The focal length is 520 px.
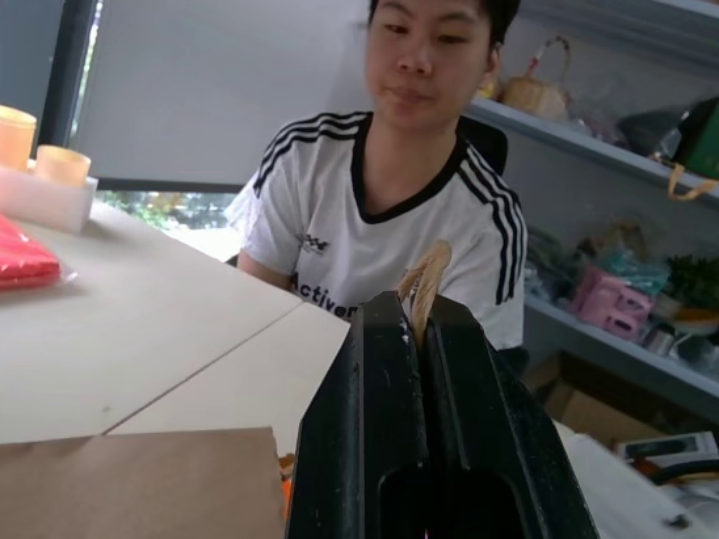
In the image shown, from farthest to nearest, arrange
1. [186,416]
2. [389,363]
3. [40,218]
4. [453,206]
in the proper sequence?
[453,206]
[40,218]
[186,416]
[389,363]

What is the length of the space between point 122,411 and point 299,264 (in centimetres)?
48.2

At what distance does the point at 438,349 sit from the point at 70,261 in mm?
594

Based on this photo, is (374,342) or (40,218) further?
(40,218)

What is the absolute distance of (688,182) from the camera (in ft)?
4.404

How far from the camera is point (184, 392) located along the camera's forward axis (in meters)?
0.429

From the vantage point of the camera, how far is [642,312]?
4.841 ft

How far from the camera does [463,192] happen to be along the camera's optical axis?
745 millimetres

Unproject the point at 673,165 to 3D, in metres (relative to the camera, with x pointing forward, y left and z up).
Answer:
(1.365, -0.831, 0.275)

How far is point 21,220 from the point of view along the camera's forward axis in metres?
0.593

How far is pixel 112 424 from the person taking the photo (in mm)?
363

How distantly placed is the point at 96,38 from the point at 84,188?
1.435 feet

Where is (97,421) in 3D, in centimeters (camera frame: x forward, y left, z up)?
(36.1, 18.6, -10.8)

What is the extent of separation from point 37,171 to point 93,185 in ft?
0.224

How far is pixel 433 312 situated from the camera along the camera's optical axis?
0.081m

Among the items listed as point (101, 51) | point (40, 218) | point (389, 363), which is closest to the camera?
point (389, 363)

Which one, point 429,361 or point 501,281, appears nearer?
point 429,361

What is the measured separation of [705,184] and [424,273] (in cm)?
152.5

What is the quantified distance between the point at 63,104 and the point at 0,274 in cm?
60.5

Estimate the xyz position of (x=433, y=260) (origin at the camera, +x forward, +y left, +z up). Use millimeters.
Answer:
(94, -13, 2)

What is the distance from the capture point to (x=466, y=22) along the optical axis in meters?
0.589

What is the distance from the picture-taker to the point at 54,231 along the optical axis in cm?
61.6
